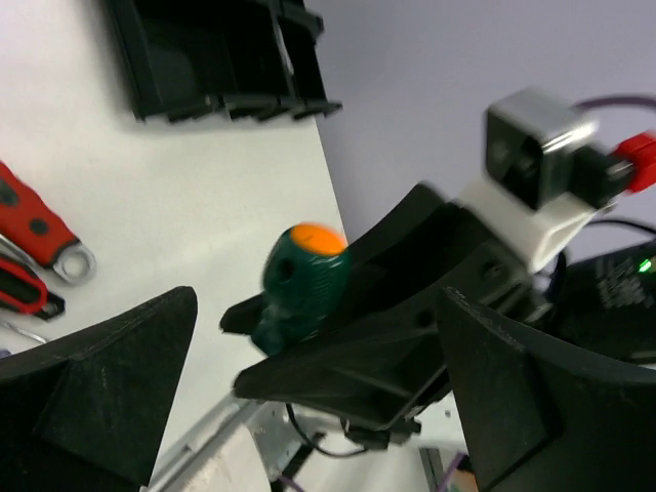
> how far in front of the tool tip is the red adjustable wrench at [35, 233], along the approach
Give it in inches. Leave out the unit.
4.3
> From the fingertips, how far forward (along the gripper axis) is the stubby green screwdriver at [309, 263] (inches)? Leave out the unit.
0.3
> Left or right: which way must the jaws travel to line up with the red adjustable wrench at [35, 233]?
left
